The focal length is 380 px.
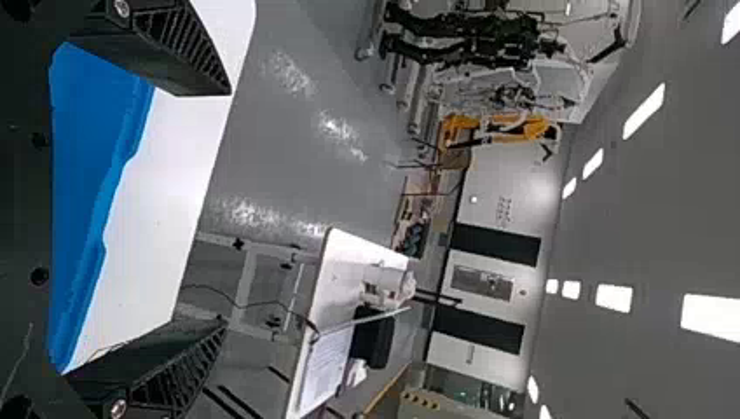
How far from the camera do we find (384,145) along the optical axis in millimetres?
3698

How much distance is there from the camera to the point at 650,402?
3223 millimetres

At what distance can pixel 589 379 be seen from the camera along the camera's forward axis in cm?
483.5

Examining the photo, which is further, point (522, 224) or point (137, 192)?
point (522, 224)

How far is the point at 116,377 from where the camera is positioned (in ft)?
0.366

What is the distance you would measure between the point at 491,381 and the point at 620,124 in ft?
19.613

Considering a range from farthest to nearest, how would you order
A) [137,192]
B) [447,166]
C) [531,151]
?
[531,151] → [447,166] → [137,192]

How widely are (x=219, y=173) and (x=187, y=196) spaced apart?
4.044 ft

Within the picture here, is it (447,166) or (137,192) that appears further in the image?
(447,166)

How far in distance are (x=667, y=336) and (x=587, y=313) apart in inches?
94.72

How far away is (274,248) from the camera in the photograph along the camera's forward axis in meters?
1.293

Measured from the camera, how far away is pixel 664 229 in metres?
3.649

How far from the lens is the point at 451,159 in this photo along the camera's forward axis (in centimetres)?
449.0

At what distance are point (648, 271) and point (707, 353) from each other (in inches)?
52.66

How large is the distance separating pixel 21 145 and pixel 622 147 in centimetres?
652.9

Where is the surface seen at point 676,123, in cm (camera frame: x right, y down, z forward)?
(312.5, -87.0, 382.2)

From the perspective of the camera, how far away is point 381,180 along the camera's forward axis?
3834mm

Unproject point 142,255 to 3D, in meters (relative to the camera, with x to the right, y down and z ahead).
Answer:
(-0.279, 0.058, 0.458)

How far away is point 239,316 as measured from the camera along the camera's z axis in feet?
4.215

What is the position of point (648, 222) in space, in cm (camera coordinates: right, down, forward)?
(299.9, 15.7, 403.9)

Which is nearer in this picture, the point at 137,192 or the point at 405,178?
the point at 137,192

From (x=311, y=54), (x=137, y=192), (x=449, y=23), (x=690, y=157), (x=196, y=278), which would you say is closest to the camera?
(x=137, y=192)

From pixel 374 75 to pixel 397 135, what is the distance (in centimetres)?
97.8
